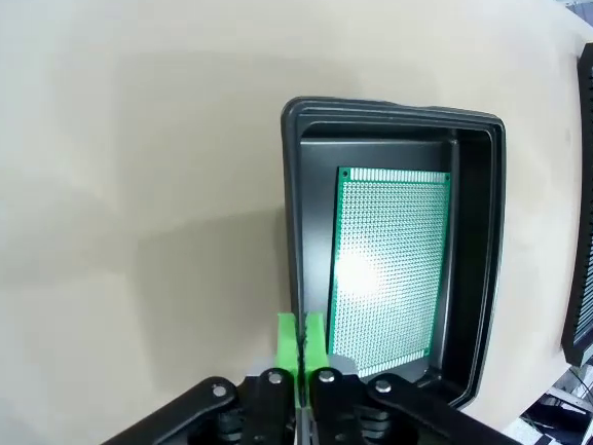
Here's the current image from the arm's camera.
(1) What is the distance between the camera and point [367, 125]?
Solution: Maybe 15 cm.
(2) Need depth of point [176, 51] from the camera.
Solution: Estimated at 18 cm.
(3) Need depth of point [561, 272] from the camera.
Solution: The camera is 41 cm from point [561, 272].
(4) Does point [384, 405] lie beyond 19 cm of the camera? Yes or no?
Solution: No.
